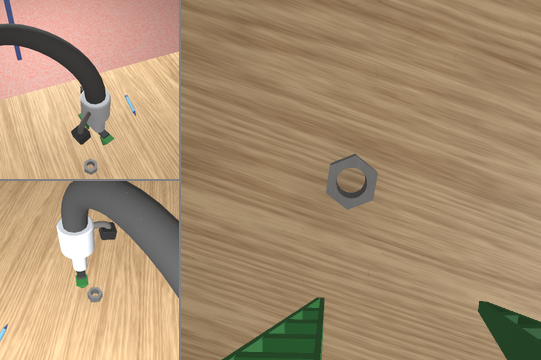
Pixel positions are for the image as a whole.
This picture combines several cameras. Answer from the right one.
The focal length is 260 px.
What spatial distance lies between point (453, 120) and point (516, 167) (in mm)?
68

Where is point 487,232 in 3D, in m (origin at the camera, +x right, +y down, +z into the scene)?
(0.111, 0.047, 0.240)

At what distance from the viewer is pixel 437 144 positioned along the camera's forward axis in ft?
0.73

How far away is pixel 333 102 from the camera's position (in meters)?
0.21

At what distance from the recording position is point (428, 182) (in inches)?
8.98

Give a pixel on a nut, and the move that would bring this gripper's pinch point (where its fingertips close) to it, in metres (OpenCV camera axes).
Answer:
(354,196), offset (-0.023, -0.039, 0.100)

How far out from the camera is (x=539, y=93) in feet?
0.73

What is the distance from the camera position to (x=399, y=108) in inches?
8.48

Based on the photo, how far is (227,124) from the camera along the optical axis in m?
0.21

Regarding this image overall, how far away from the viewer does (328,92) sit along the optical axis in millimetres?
209

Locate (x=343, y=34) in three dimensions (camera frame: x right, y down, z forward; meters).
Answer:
(-0.015, -0.115, 0.202)

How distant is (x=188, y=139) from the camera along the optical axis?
20.7cm
